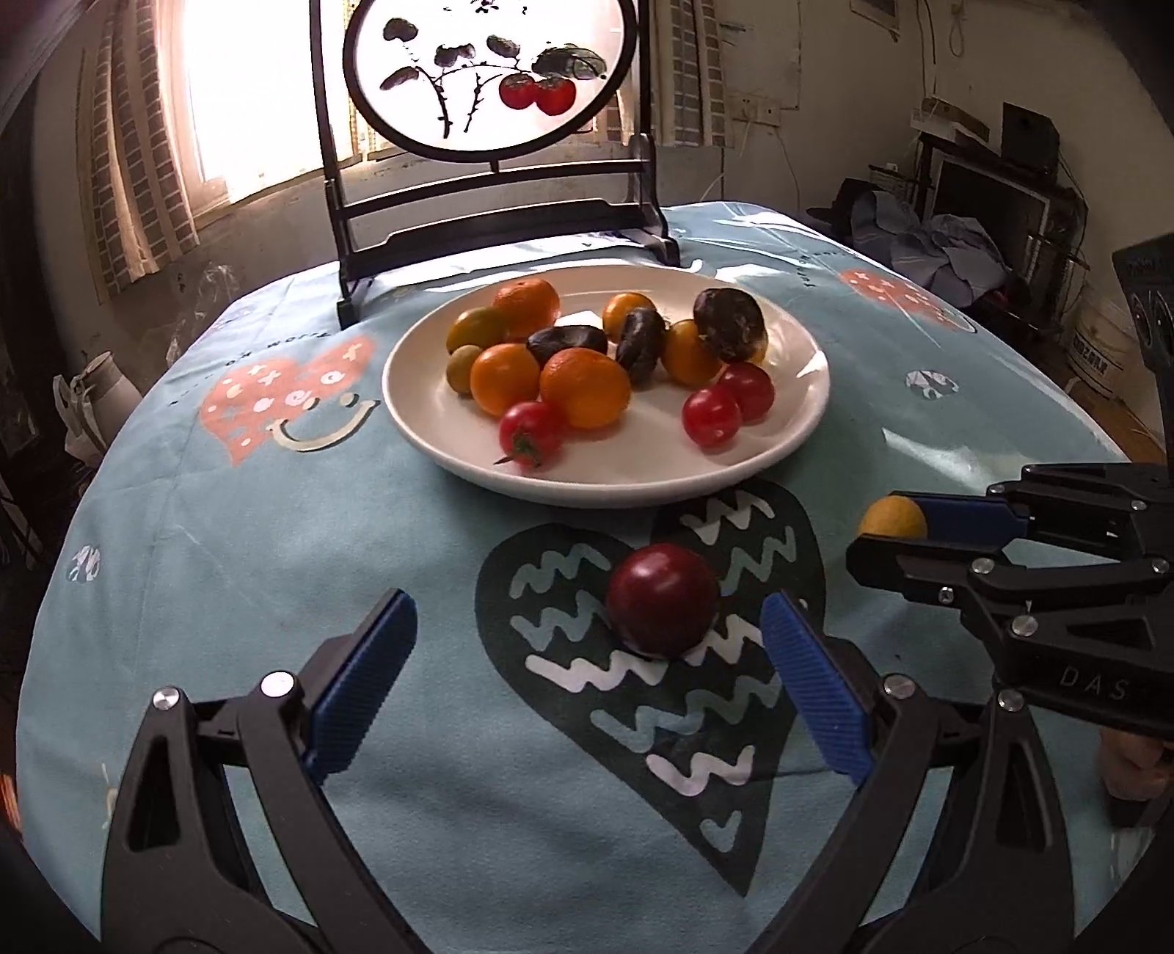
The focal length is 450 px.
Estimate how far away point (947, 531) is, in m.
0.122
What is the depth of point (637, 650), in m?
0.140
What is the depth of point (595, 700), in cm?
13.8
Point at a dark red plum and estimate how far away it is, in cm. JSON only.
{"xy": [662, 607], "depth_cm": 13.5}
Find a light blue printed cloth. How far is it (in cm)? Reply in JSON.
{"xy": [219, 558], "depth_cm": 17.1}
